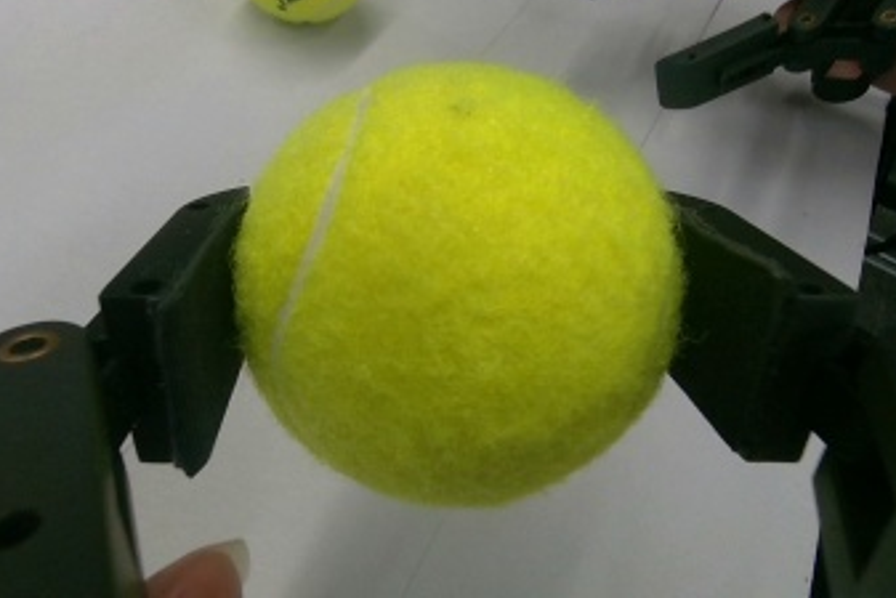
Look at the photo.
To grasp the tennis ball at (x=458, y=275), what opening width is needed?
Answer: about 2.7 inches
Tell me the distance from the viewpoint to the tennis ball at (x=458, y=275).
Answer: about 3.0 inches
